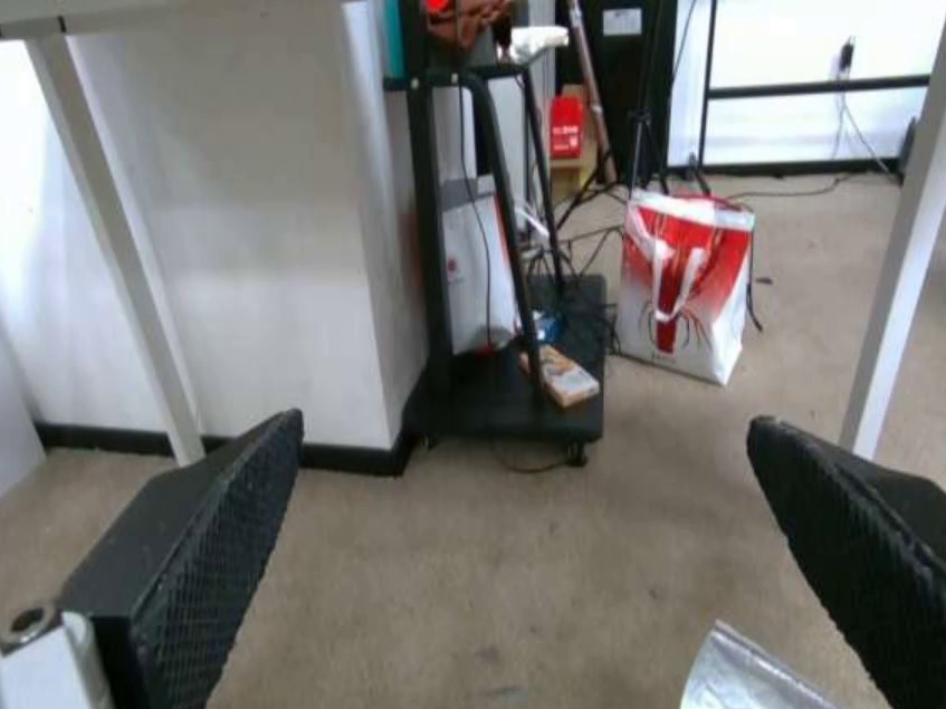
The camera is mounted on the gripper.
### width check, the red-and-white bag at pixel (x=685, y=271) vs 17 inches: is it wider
No.

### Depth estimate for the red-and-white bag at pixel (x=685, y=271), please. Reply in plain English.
About 47.5 inches from the camera.

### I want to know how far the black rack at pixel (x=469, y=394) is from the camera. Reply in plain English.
Depth: 45.6 inches.

